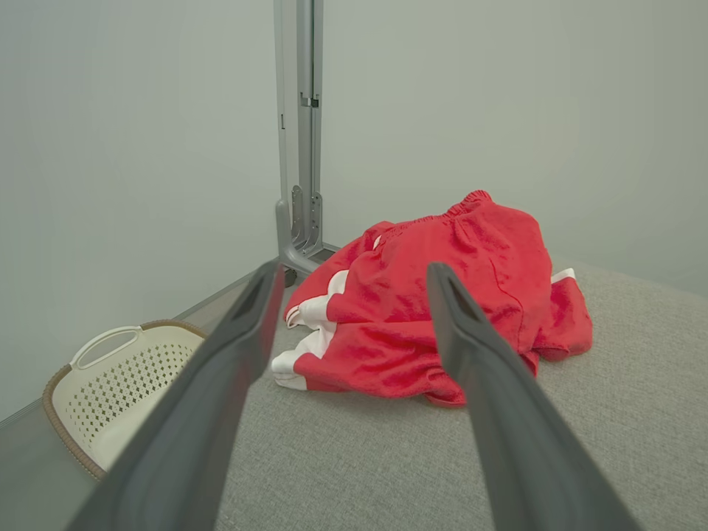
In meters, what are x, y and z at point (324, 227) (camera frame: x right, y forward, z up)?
(-0.090, 1.093, 0.116)

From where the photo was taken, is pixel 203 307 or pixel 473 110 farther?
pixel 203 307

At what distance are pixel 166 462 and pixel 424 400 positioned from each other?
25.8 centimetres

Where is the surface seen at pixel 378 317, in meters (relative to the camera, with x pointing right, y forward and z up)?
(0.022, 0.314, -0.045)

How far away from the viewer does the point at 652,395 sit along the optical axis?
29.0 centimetres

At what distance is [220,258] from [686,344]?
2.598 feet

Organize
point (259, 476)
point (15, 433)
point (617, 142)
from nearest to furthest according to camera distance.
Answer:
point (259, 476)
point (15, 433)
point (617, 142)

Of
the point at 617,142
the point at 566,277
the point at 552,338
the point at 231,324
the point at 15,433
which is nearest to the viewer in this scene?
the point at 231,324

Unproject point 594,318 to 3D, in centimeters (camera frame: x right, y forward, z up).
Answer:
(24.7, 37.5, -5.4)

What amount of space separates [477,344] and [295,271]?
3.150 feet

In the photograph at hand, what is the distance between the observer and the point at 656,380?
0.303 m

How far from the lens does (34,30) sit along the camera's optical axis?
1.374 feet

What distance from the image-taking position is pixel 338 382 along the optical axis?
0.264m

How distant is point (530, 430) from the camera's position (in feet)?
0.199

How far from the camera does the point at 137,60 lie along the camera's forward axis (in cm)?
53.6

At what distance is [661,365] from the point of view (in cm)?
31.8

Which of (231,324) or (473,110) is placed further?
(473,110)

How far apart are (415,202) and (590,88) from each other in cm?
41.2

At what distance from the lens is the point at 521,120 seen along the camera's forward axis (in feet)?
2.346

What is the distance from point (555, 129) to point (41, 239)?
0.900 metres

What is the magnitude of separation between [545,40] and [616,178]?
28.8cm

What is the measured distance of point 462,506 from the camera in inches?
8.95

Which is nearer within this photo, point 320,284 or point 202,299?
point 320,284
